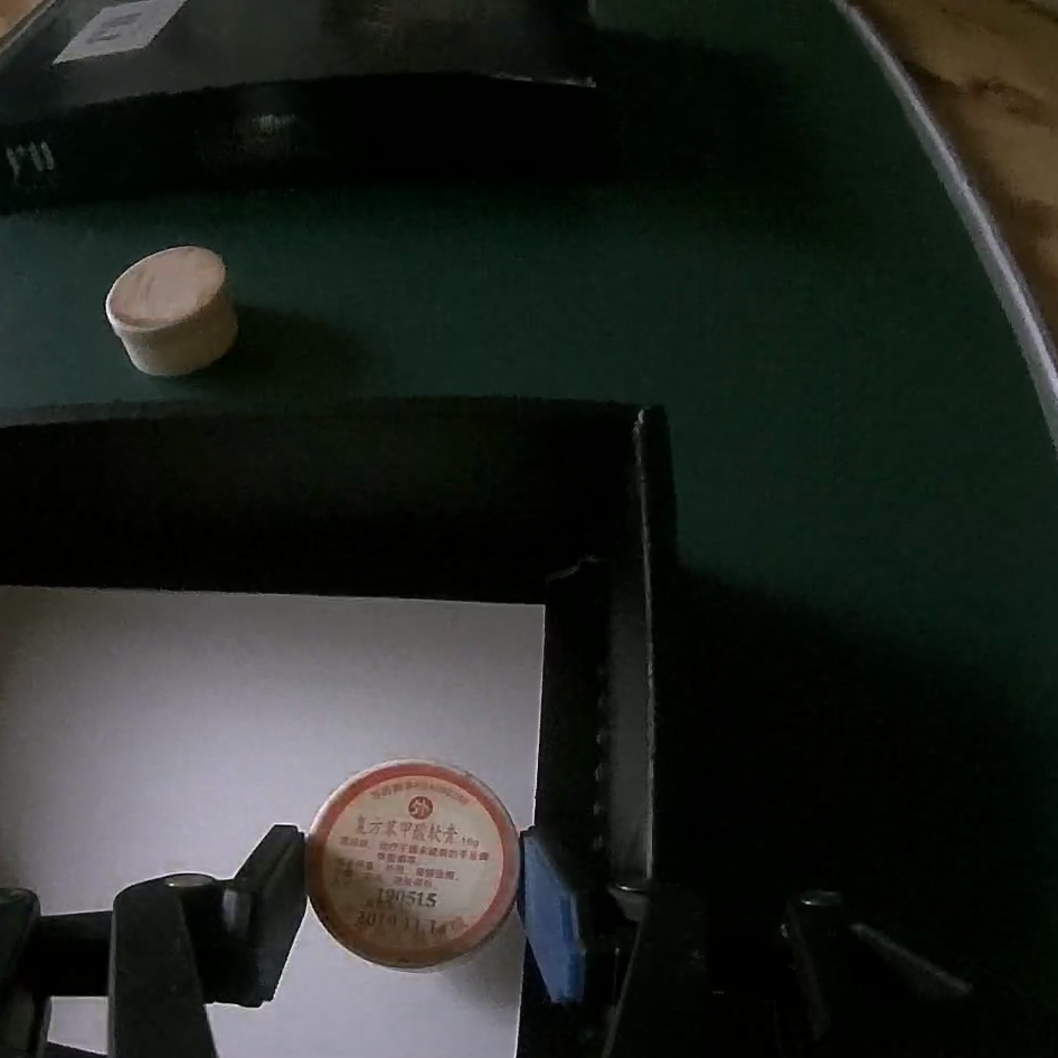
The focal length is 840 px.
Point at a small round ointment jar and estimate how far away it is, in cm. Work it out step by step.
Location: (412, 862)
Edge pixels: (412, 762), (412, 970)
Apparent size = 970 - 762 = 208 px
Real size ~ 3.5 cm
Distance from the camera = focal length * real size / apparent size = 840 * 3.5 / 208 = 14.1 cm
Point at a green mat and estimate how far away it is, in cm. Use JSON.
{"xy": [810, 326], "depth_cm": 24.3}
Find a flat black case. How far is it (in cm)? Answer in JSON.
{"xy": [239, 114], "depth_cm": 26.0}
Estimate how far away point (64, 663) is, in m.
0.21
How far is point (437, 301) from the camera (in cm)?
25.4
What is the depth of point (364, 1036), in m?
0.17
